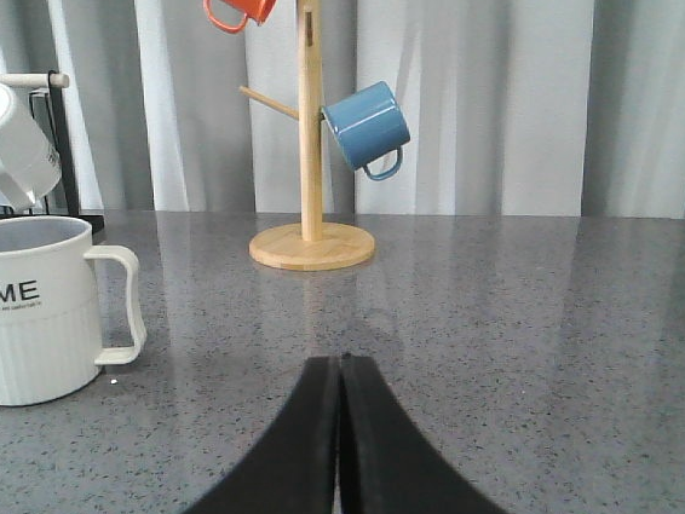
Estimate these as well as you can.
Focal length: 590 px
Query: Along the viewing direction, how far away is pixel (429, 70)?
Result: Approx. 0.696 metres
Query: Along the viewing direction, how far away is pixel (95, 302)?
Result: Approx. 0.376 metres
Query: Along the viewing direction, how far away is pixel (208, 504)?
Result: Approx. 0.067 metres
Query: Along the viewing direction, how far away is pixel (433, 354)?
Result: Approx. 0.410 metres
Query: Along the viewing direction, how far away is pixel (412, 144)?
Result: Approx. 0.727 metres
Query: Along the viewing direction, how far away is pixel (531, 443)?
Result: Approx. 0.319 metres
